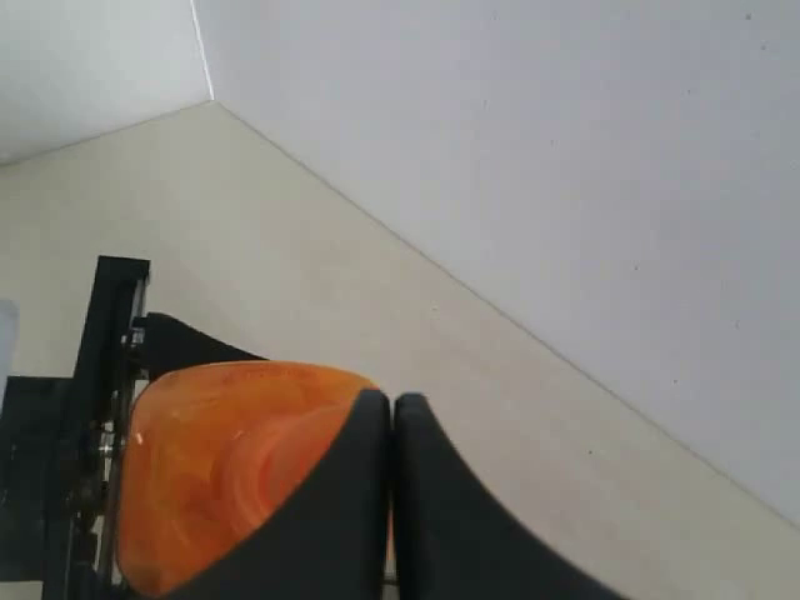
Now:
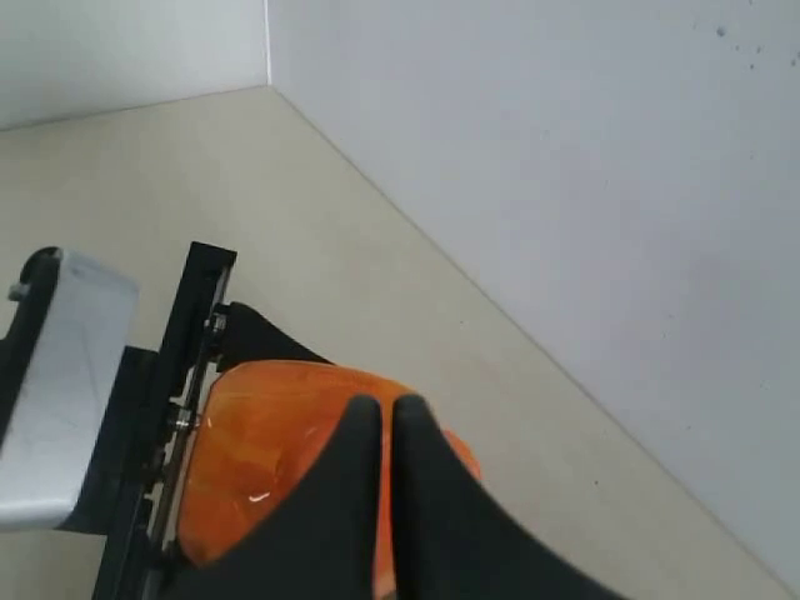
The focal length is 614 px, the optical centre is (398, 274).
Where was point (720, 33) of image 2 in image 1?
out of view
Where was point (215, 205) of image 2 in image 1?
[167, 227]
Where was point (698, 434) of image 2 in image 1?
[678, 381]
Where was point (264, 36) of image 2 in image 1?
[198, 50]
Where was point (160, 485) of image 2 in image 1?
[101, 517]
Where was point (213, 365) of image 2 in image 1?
[142, 382]
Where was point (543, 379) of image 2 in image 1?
[519, 351]
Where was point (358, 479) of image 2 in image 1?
on the gripper
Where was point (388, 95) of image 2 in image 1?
[324, 88]
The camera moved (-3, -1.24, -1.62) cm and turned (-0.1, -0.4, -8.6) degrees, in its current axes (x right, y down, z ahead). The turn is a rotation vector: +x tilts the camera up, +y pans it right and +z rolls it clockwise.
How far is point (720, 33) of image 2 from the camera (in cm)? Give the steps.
Same point in image 1: out of view, so can't triangulate
Estimated depth ~ 33.4 cm
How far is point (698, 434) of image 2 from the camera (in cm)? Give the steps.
Same point in image 1: (678, 381)
Lens distortion: small
Without the rotation = (678, 381) rotated by (0.1, 0.4, 8.6) degrees = (664, 421)
Parallax in x = 664 - 698 = -34 px
Pixels from centre = 664 - 398 = 266 px
Depth = (focal length * move right - pixels from centre * move ahead) / parallax = (614 * (-3) - 266 * (-1.62)) / (-34) = (-1842 - (-430.92)) / (-34) = -1411.08 / (-34) = 41.5 cm
